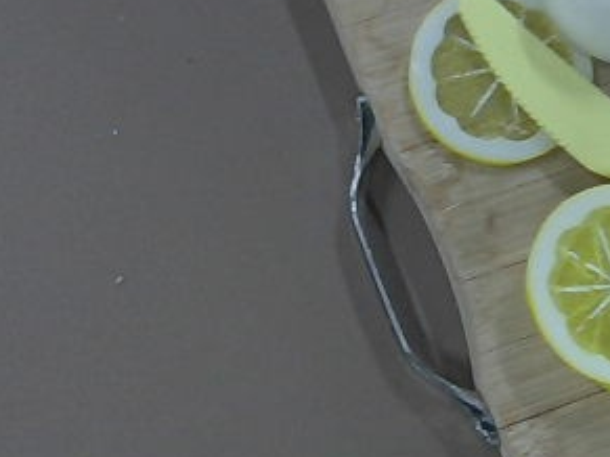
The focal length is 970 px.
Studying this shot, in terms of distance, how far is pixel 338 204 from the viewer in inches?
12.46

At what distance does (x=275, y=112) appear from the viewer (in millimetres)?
324

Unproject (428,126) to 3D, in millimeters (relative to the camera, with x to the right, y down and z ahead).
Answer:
(39, -32, 306)

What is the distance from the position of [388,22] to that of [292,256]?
0.270 ft

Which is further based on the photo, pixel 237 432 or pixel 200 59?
pixel 200 59

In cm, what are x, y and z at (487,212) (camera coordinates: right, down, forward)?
(5.7, -0.5, 30.2)

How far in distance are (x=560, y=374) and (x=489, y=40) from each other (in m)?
0.11

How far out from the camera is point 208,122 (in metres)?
0.32

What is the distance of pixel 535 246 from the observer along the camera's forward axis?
282 mm

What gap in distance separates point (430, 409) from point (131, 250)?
0.352 feet

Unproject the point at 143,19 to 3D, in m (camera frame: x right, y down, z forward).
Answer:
(-0.053, -0.069, 0.332)

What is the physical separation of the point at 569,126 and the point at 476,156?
0.098 ft

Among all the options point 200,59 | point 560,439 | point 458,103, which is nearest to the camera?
point 560,439

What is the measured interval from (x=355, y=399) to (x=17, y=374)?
104 mm

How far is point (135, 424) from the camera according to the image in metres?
0.30

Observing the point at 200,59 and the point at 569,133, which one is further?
the point at 200,59

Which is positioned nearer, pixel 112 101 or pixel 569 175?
pixel 569 175

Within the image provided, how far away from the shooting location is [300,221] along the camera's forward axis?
316 mm

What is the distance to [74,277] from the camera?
31.4cm

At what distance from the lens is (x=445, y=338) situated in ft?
1.00

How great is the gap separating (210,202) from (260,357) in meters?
0.05

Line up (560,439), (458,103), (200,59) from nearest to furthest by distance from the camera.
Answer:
(560,439)
(458,103)
(200,59)

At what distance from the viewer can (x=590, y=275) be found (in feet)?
0.92
